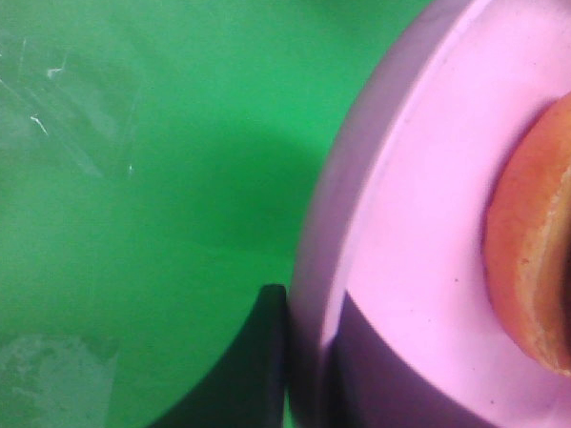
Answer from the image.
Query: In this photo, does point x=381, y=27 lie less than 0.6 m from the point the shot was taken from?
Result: Yes
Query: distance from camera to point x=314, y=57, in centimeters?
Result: 30.5
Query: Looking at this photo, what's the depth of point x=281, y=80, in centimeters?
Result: 29.2
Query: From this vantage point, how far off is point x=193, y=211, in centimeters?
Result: 27.1
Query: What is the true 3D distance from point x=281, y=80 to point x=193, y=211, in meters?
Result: 0.097
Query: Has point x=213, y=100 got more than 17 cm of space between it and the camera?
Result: Yes
